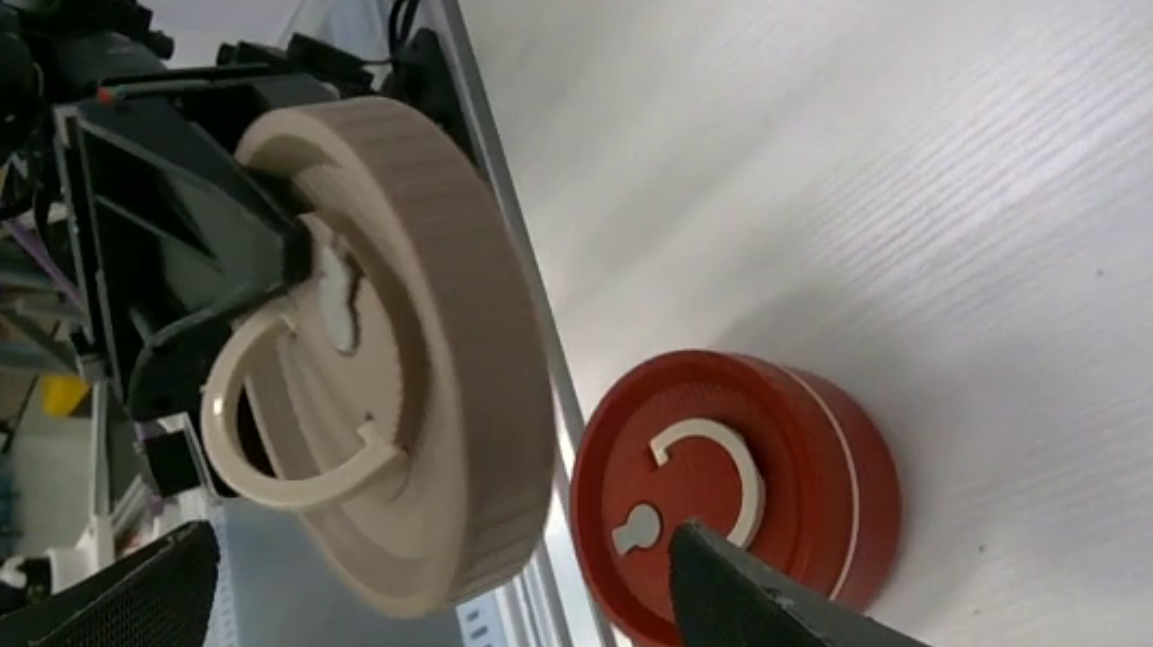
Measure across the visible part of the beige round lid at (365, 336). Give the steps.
Actual span ≈ 10.7 cm
Edge pixels: (331, 105), (406, 614)
Apparent span = √((406 - 331)² + (614 - 105)²) = 514 px
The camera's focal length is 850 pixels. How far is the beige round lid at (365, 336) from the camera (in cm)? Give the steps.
Distance from the camera = focal length · actual span / apparent span = 850 · 10.7 / 514 = 17.7 cm
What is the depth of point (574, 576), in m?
0.438
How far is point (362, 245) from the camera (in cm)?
16.5
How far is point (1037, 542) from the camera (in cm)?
27.0
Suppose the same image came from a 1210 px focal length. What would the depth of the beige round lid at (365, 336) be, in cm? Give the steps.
Distance from the camera = focal length · actual span / apparent span = 1210 · 10.7 / 514 = 25.2 cm
